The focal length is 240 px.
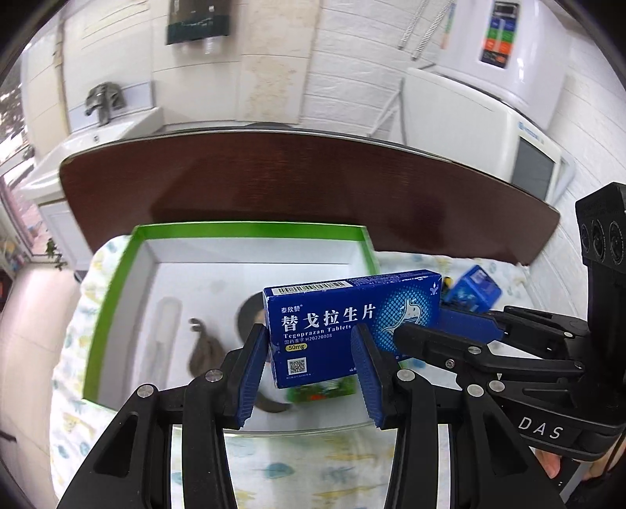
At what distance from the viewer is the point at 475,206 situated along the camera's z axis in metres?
0.26

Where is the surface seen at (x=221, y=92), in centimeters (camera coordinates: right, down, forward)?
(-26.2, -50.8, 53.0)

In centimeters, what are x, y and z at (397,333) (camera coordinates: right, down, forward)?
(4.6, 3.5, 12.0)

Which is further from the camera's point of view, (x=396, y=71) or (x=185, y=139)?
(x=396, y=71)

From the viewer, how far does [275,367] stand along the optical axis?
0.378ft

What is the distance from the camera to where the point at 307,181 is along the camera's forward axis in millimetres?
233

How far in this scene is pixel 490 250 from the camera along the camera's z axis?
12.88 inches

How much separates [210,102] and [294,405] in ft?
2.51

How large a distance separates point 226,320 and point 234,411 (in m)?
0.20

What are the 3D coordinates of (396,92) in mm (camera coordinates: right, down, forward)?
(266, -549, 576)

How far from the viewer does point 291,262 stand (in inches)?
11.94

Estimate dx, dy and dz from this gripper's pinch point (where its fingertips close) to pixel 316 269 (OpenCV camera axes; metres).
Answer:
(0.006, -0.032, 0.176)

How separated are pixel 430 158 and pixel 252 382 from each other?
0.26 metres

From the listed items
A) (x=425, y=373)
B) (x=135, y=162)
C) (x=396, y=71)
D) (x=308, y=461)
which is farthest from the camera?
(x=396, y=71)

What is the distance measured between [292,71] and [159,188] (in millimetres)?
564

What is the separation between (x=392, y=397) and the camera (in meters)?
0.07

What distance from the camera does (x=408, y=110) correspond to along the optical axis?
1.646ft

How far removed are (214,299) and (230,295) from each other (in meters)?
0.02

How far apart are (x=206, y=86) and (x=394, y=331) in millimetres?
761

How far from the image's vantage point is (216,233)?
0.838ft

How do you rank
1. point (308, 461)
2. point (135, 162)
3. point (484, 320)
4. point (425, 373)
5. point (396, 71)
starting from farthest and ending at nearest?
point (396, 71)
point (425, 373)
point (135, 162)
point (308, 461)
point (484, 320)

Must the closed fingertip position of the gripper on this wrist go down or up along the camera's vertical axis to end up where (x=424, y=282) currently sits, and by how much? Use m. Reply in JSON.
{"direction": "up", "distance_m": 0.026}

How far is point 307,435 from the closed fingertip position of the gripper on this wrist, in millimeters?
128

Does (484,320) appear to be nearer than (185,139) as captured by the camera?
Yes

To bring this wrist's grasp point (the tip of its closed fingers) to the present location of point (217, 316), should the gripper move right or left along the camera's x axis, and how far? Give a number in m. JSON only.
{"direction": "left", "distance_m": 0.103}

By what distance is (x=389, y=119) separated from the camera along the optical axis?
0.63 meters

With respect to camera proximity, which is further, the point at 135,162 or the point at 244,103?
the point at 244,103
